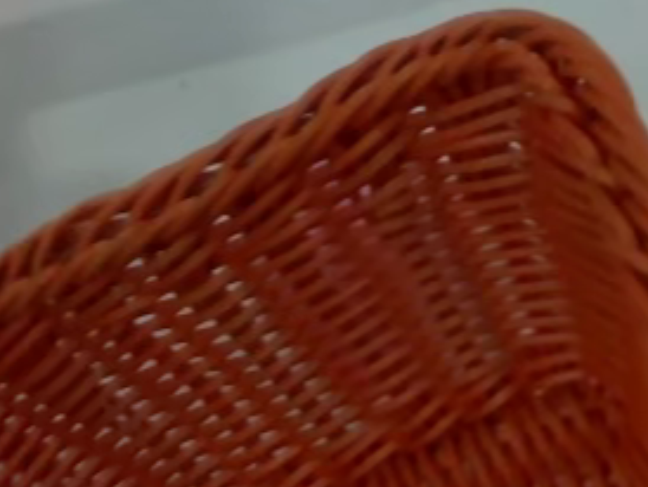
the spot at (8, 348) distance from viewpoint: 13.8 inches
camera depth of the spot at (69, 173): 21.0 inches
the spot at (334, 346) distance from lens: 14.7 inches
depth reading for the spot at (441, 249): 14.2 inches
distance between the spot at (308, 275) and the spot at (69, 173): 7.8 inches
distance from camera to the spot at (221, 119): 20.8 inches
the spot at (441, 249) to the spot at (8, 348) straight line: 4.2 inches
